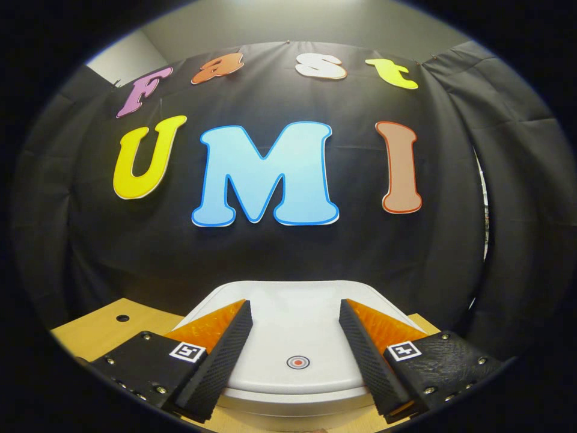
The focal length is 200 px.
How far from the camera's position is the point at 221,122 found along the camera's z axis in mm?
458

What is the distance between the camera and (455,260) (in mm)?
422

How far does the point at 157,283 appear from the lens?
47.0cm

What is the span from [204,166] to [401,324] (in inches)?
20.38

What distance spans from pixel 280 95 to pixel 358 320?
611 millimetres

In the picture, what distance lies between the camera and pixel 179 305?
0.478 metres

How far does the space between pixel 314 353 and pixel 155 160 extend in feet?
2.029

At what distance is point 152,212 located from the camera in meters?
0.455

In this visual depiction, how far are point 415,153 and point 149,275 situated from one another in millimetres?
922

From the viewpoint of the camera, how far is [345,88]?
1.523 feet

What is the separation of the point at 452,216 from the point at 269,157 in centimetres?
57.7

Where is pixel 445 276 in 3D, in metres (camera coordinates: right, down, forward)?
(0.508, 0.216, 0.435)

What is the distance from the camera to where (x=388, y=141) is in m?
0.444

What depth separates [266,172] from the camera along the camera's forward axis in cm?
42.8

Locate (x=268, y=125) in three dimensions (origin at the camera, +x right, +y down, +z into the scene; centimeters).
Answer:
(-5.5, -27.0, 45.0)

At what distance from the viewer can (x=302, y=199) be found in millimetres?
425

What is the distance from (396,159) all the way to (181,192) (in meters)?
0.592

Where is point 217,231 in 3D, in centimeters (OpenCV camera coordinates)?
(-17.4, 4.0, 44.7)
